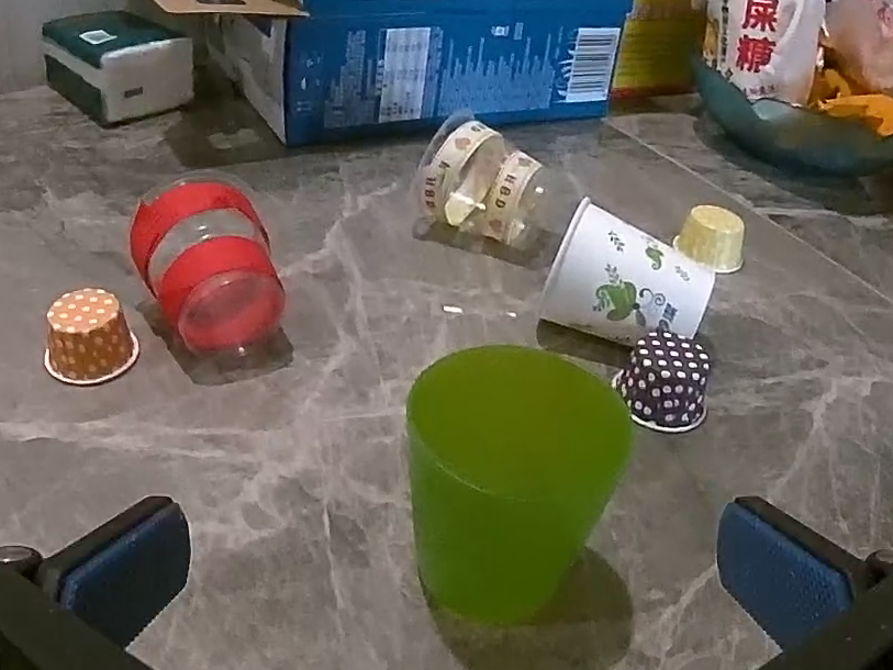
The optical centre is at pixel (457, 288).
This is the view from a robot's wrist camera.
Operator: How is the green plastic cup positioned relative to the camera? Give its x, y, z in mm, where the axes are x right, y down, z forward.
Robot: (22, 38, 255)
